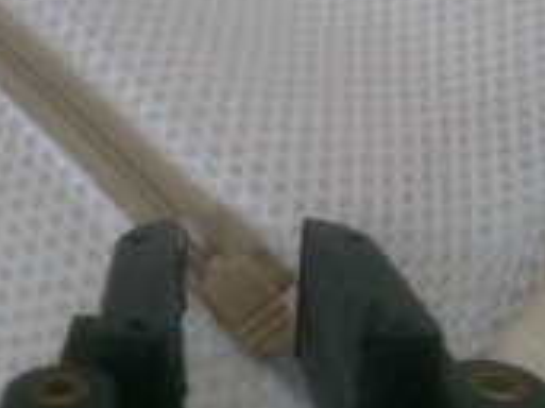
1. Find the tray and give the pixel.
I can't find the tray in this picture.
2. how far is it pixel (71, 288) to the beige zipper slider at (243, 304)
3.8 cm
